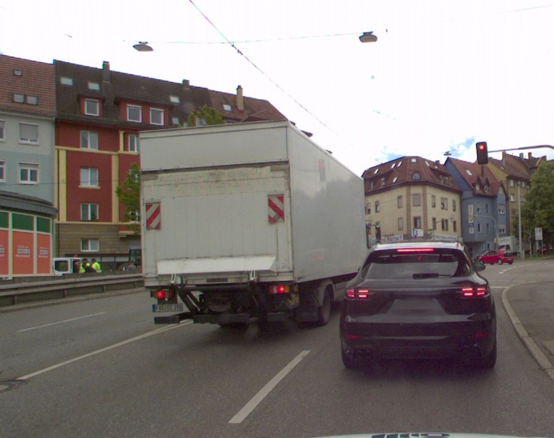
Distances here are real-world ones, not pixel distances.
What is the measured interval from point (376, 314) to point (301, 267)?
2.57m

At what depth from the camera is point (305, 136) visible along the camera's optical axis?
8.74 m

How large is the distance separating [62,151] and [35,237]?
3119 cm

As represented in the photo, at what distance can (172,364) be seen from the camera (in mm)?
7114

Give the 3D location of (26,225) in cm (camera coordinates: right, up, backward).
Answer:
(-851, -33, -2056)

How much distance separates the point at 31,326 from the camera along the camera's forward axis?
1240 cm

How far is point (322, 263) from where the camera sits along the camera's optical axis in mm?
9191

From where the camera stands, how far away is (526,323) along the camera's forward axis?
783 cm

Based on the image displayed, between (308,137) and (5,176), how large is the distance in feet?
148

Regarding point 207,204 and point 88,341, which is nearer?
point 207,204

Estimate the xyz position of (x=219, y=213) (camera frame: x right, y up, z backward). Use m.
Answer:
(-0.76, 0.06, -8.03)

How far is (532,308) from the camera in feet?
31.0

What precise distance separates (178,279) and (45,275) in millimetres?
15058

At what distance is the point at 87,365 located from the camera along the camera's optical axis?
24.6ft

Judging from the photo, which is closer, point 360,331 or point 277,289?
point 360,331

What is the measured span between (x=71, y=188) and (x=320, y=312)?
44.6 meters

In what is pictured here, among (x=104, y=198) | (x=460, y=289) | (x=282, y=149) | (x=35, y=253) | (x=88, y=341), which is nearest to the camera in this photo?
(x=460, y=289)

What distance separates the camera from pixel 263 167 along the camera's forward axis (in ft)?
25.7

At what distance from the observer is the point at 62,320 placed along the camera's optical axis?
1326cm

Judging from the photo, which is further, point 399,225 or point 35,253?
point 399,225

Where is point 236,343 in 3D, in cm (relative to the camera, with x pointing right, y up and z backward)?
(-56, -206, -845)

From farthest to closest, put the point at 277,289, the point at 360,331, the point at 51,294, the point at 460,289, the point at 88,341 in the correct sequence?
the point at 51,294 → the point at 88,341 → the point at 277,289 → the point at 360,331 → the point at 460,289

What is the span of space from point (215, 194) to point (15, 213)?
14.2 metres
